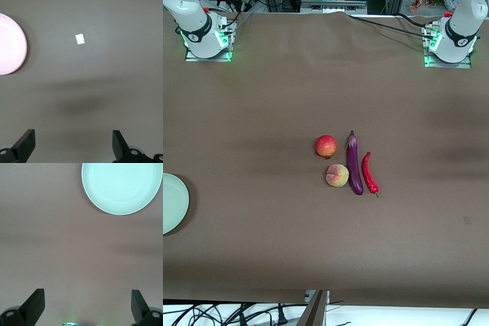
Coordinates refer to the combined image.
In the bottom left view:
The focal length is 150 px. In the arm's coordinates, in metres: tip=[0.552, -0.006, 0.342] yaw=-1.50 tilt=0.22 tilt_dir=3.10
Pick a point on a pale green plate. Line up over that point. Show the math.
Pale green plate: at (123, 180)
Going straight down, the gripper lands at: (97, 223)
Error right in the picture ≈ 0.080 m
Error up in the picture ≈ 0.134 m
Picture right, in the arm's axes = (cos(yaw), sin(yaw)) = (cos(-1.50), sin(-1.50)) = (0.071, -0.997)
Picture up, in the arm's axes = (-sin(yaw), cos(yaw)) = (0.997, 0.071)
Move = error right · picture right + error up · picture up = 0.080 · (0.071, -0.997) + 0.134 · (0.997, 0.071) = (0.139, -0.070) m
New position = tip + move = (0.552, -0.006) + (0.139, -0.070) = (0.691, -0.076) m
Distance to move = √(0.139² + (-0.070)²) = 0.156 m
Lined up before moving (within 0.02 m)? 0.156 ≥ 0.02, so no
